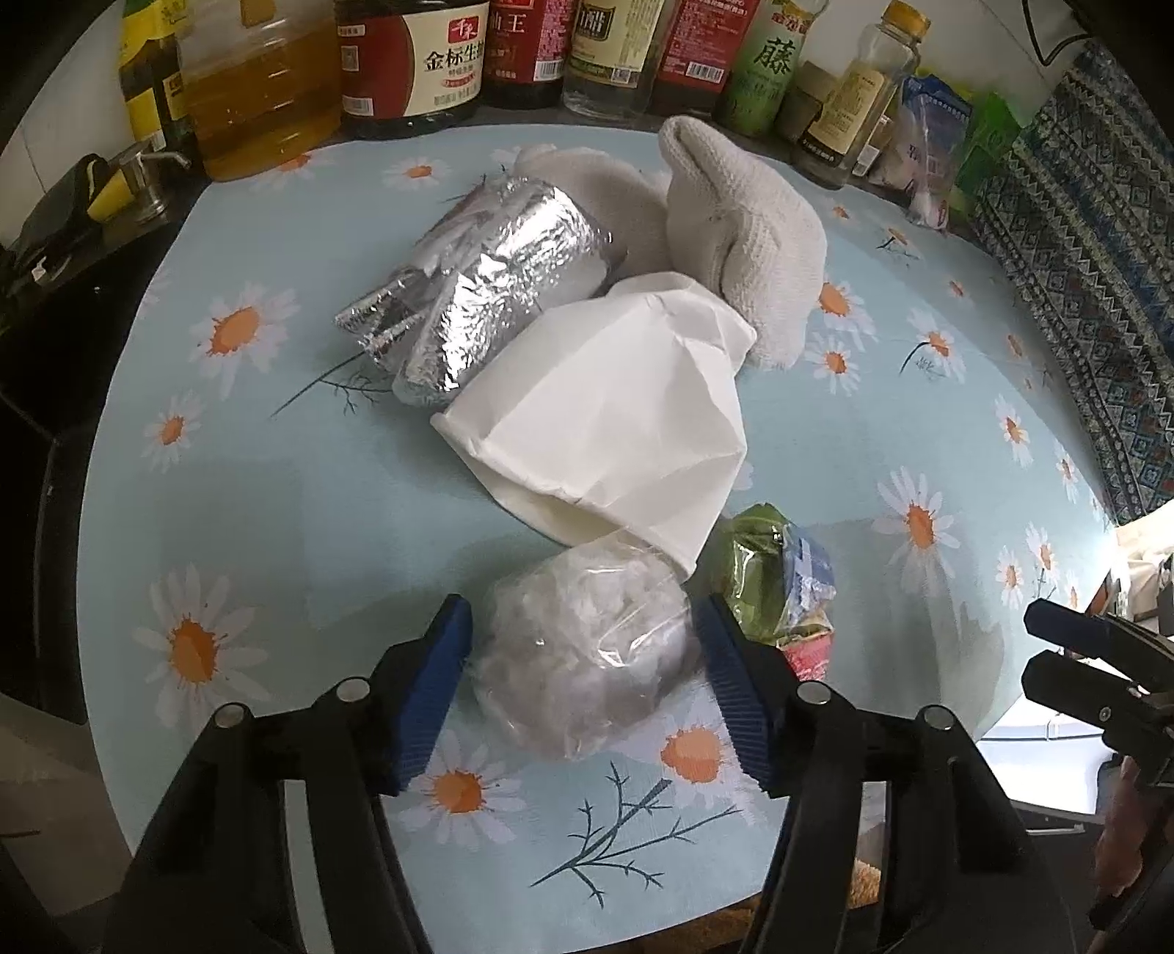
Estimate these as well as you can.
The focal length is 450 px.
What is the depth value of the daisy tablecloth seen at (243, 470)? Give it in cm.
Close to 12.9 cm.
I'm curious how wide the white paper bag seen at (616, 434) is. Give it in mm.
Around 91 mm, I'd say.
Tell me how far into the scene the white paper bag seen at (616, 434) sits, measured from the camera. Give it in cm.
That's 12.3 cm.
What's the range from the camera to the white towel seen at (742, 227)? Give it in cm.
It's roughly 11.2 cm from the lens.
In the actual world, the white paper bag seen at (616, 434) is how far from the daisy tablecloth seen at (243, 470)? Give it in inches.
Somewhere around 5.2 in.
